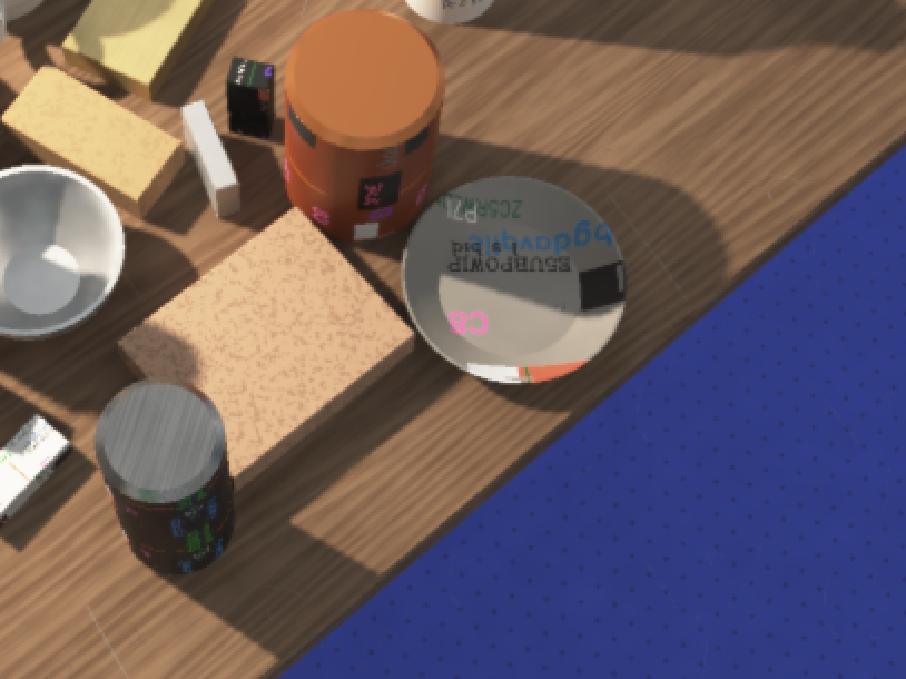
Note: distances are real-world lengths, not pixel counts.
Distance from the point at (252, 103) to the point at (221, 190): 2 in
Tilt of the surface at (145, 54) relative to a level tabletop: 0°
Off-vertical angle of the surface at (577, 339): 52°
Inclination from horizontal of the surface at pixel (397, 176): 90°
